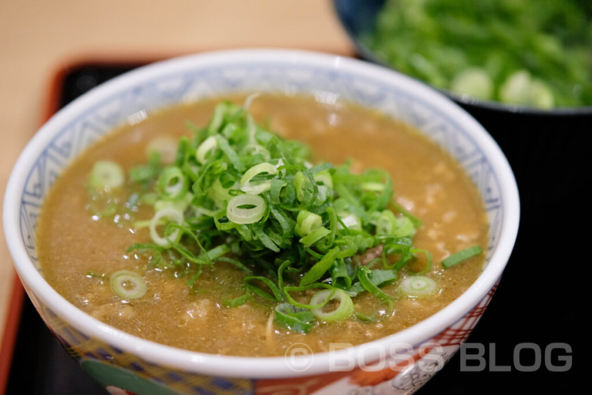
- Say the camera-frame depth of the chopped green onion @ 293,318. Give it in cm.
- I'd say 23.7 cm.
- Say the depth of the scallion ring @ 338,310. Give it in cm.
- I'd say 24.1 cm.
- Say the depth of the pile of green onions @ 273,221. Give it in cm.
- I'd say 24.6 cm.
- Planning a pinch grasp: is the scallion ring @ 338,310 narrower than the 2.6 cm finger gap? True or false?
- true
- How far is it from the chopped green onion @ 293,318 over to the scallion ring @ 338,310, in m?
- Looks like 0.013 m.
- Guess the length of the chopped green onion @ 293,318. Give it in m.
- Roughly 0.011 m.
